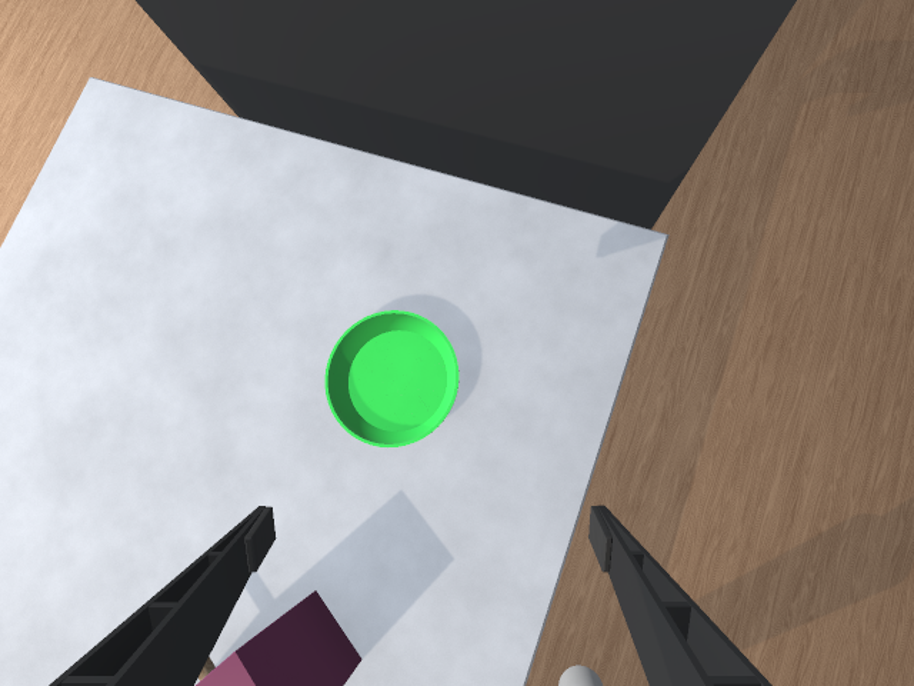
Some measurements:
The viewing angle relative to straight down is 13°.
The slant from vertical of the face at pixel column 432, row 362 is 90°.
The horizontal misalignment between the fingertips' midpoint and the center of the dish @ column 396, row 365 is 10 cm.
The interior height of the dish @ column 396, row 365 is 2 cm.
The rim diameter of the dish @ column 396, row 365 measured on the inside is 10 cm.
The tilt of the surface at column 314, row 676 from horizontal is 90°.
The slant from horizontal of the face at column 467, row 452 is 0°.
